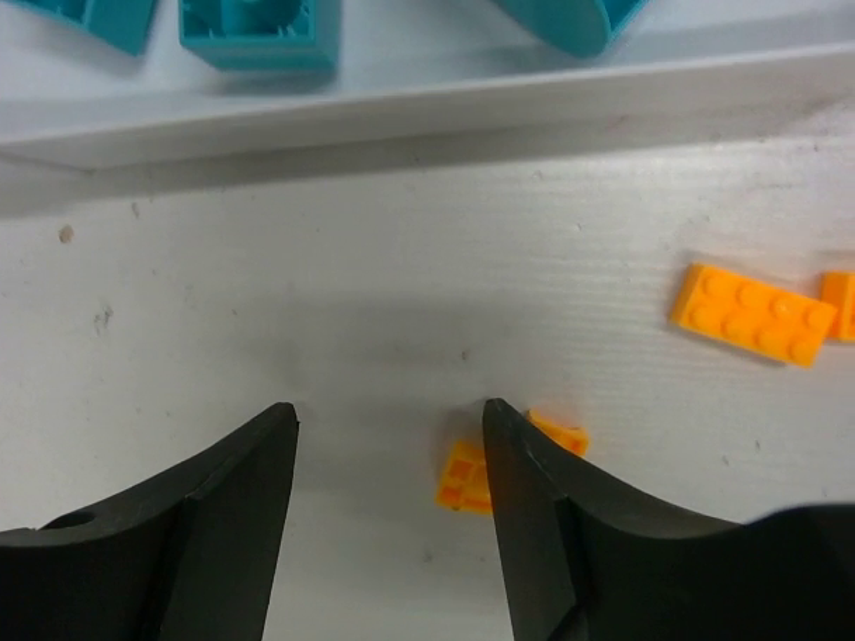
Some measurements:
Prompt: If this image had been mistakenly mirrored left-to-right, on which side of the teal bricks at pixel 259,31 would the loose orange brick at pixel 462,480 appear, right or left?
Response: left

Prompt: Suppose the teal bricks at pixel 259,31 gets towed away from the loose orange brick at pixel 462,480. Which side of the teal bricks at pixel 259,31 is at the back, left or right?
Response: right

